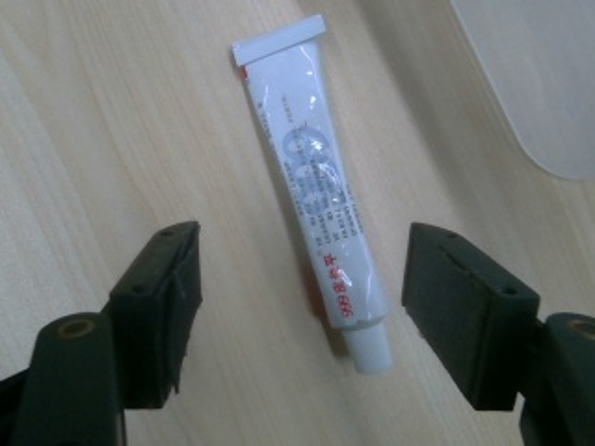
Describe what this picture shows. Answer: A white tube with a cap and printed text lies on a light wood-grain surface between two black gripper jaws, with part of a pale translucent object at the upper right.
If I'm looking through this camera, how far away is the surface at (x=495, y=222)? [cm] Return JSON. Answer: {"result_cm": 16.8}
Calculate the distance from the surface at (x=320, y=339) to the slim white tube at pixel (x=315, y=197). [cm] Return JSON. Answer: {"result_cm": 5.5}
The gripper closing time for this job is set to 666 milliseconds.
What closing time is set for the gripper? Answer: The gripper closing time is set to 666 milliseconds.
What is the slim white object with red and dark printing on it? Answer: A squeeze tube with a cap
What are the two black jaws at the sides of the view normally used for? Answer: Gripping and holding objects
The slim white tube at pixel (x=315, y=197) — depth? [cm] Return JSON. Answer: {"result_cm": 14.1}
